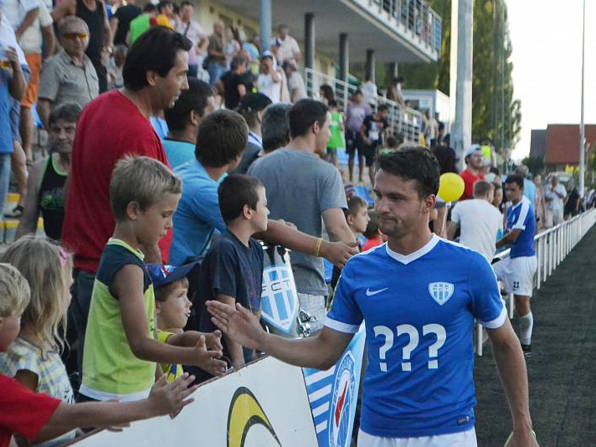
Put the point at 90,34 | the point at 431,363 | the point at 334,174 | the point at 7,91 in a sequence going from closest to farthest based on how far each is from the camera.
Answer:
the point at 431,363 → the point at 334,174 → the point at 7,91 → the point at 90,34

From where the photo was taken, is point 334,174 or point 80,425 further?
point 334,174

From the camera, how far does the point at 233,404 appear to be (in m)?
4.56

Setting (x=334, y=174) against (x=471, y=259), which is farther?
(x=334, y=174)

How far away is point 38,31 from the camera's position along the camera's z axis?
9865 millimetres

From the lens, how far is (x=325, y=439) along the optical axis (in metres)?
5.74

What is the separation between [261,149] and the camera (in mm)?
7560

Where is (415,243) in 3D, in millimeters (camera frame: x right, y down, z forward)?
(465, 78, 3998)

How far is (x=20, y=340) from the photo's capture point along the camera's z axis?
3470 mm

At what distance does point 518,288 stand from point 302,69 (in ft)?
52.5

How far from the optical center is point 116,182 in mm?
4143

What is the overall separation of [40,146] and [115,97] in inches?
255

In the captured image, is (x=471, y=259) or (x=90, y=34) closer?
(x=471, y=259)

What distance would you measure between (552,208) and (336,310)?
3428cm

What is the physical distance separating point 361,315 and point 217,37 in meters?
13.2

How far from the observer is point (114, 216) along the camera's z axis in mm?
4354

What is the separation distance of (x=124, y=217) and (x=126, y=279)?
288mm

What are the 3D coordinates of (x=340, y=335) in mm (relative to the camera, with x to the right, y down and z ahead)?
(174, 461, 4169)

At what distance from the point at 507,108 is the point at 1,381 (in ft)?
254

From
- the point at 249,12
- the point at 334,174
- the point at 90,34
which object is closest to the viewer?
the point at 334,174

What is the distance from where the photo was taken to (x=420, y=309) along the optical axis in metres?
3.91

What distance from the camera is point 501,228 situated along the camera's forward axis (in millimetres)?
13927

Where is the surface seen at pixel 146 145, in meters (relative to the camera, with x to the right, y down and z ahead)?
(-0.70, -0.36, 4.64)
